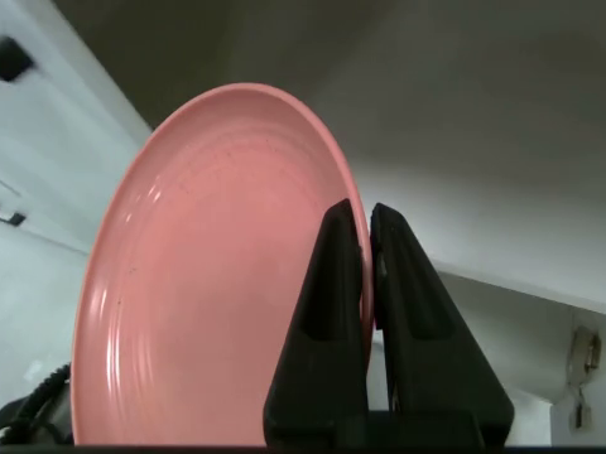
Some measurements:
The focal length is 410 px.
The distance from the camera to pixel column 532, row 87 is 361 millimetres.
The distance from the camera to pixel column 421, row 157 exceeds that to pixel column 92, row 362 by 170 millimetres.
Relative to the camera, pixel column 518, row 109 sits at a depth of 353 millimetres.
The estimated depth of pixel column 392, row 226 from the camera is 107 millimetres.
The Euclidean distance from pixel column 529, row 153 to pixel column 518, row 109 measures 52 millimetres.
